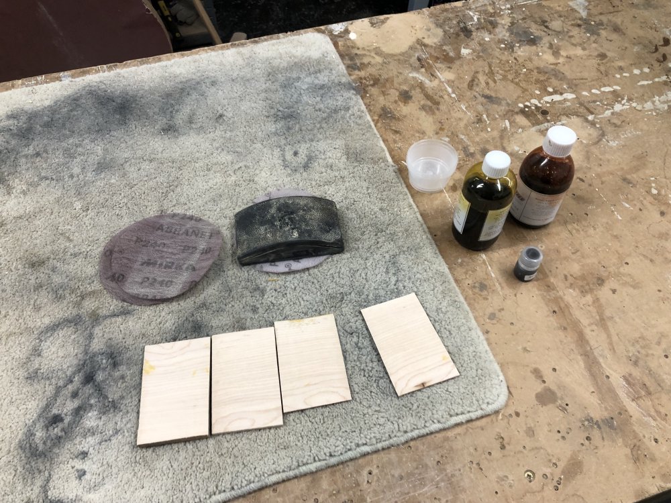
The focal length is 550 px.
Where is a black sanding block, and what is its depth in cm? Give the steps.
Position in the image: (288, 229)
Opposite edges: (235, 236), (339, 222)
Size in the image = sqrt((339 - 235)^2 + (236 - 222)^2) = 105 px
Real size: about 12.3 cm
Depth = focal length * real size / size in the image = 550 * 12.3 / 105 = 64.4 cm
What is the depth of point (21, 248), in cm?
68.1
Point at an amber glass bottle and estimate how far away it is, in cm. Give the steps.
Position in the image: (484, 202)
Opposite edges: (468, 248), (501, 151)
Size in the image = sqrt((501 - 468)^2 + (248 - 151)^2) = 102 px
Real size: about 11.0 cm
Depth = focal length * real size / size in the image = 550 * 11.0 / 102 = 59.3 cm
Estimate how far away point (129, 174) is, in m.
0.75
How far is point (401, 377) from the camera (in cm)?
56.5
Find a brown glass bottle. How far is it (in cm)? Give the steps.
Position in the image: (545, 180)
Opposite edges: (526, 225), (565, 126)
Size in the image = sqrt((565 - 526)^2 + (225 - 126)^2) = 106 px
Real size: about 12.0 cm
Depth = focal length * real size / size in the image = 550 * 12.0 / 106 = 62.3 cm
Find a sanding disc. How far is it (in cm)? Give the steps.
Position in the image: (159, 257)
Opposite edges: (101, 280), (219, 232)
Size in the image = sqrt((219 - 101)^2 + (280 - 232)^2) = 127 px
Real size: about 15.4 cm
Depth = focal length * real size / size in the image = 550 * 15.4 / 127 = 66.7 cm
